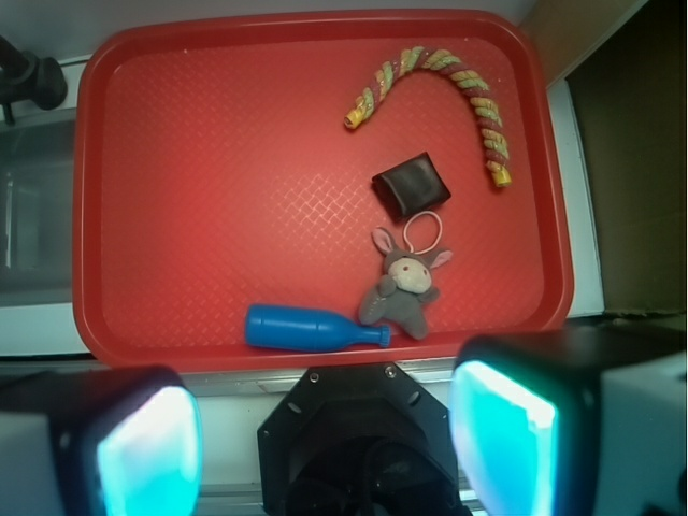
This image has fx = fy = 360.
Input: Give the pixel coordinates of the grey plush mouse.
Output: (403, 288)
Input: How much distance separates the camera from point (300, 326)? Roughly is fine. Don't use digits.
Output: Eleven inches.
Input: Guess how far point (204, 73) is from the lens. Roughly is fine. Don't use digits.
Output: Twelve inches.
Input: Point to a small black block.
Output: (410, 184)
Input: Tell me the distance from the camera to the red tray near (214, 173). Roughly is fine. Don't use digits.
Output: Twelve inches.
Input: quick q: the blue bottle near (305, 329) under 20 inches from the cam? Return a boolean.
Output: True
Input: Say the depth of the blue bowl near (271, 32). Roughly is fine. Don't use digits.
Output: Blue bowl not found.
